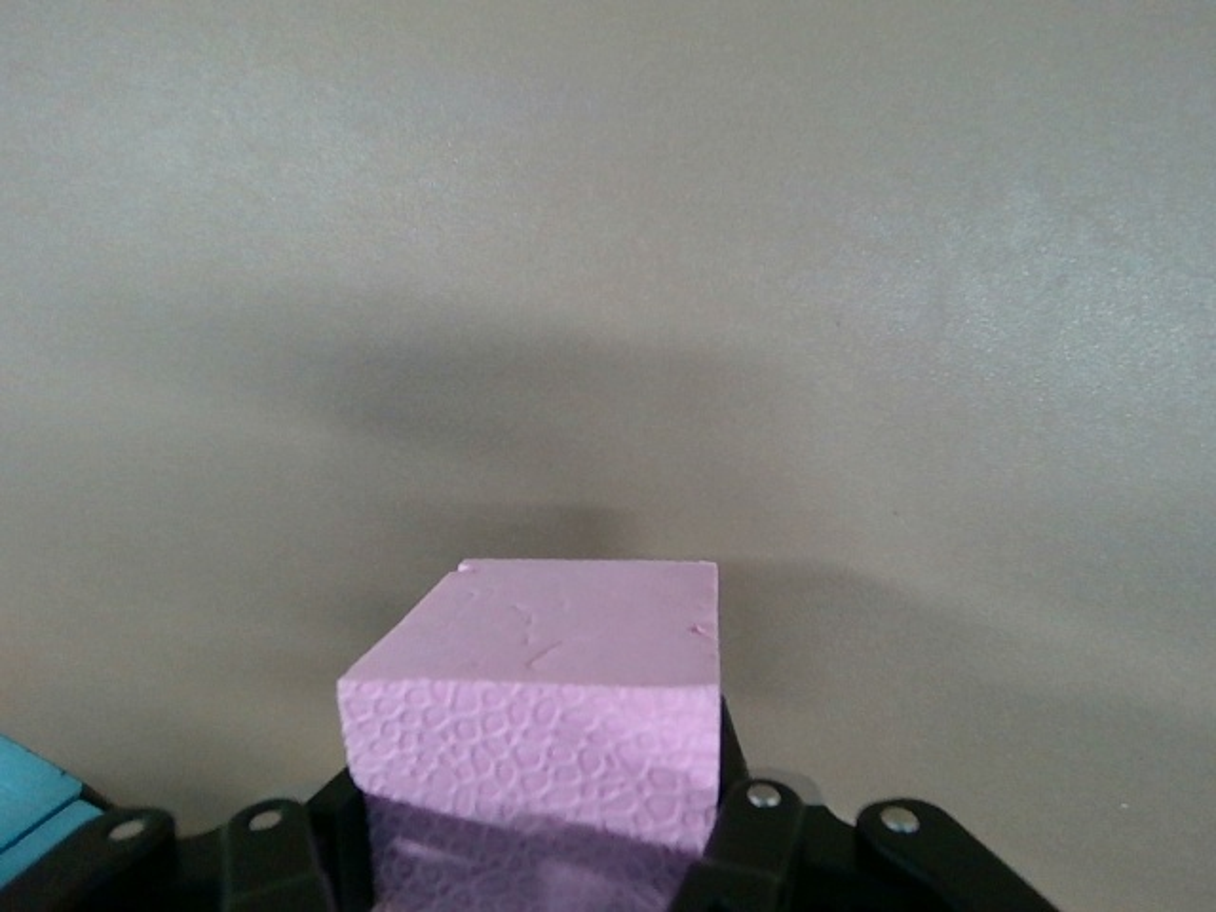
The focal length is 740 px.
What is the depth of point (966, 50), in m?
0.192
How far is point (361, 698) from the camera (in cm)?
11.3
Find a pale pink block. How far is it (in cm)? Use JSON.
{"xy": [542, 694], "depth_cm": 11.0}
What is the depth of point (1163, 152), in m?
0.186
